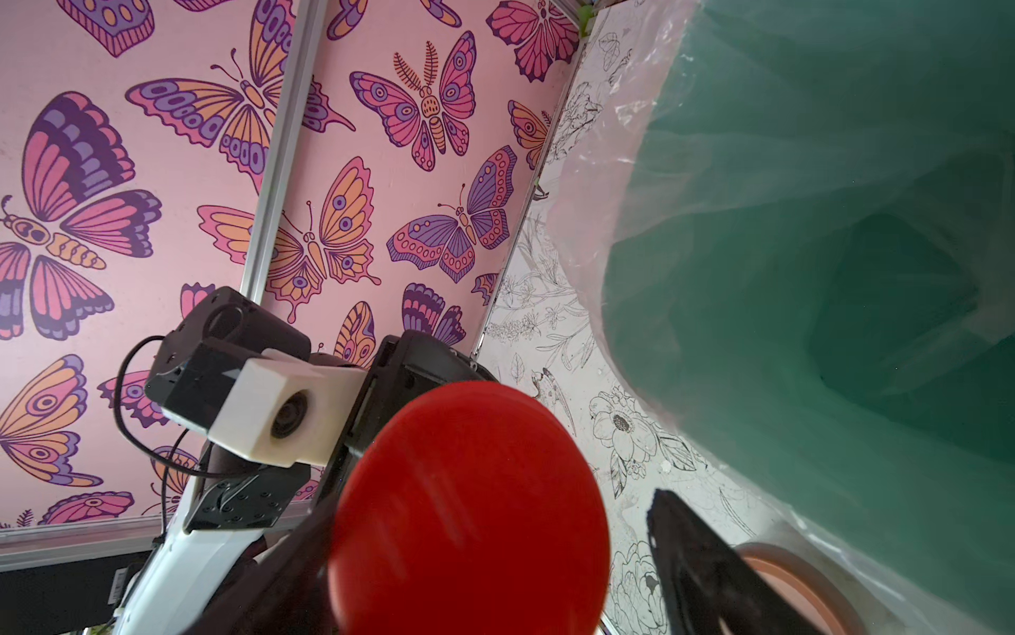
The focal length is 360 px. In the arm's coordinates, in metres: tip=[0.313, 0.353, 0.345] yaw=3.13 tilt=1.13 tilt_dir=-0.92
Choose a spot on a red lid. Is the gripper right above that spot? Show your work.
Red lid: at (473, 510)
Going straight down, the gripper lands at: (832, 469)
Error right in the image ≈ 0.012 m (as if seen from straight overhead; perspective puts the point's pixel left of the landing spot)
Error up in the image ≈ 0.004 m
Image right, in the arm's axes = (cos(yaw), sin(yaw)) = (cos(3.13), sin(3.13)) = (-1.000, 0.012)
Image up, in the arm's axes = (-sin(yaw), cos(yaw)) = (-0.012, -1.000)
Move = error right × image right + error up × image up = 0.012 × (-1.000, 0.012) + 0.004 × (-0.012, -1.000) = (-0.012, -0.004) m
New position = tip + move = (0.313, 0.353) + (-0.012, -0.004) = (0.301, 0.349) m
Length of the move = √((-0.012)² + (-0.004)²) = 0.013 m
Lined up (within 0.02 m)? 0.013 < 0.02, so yes
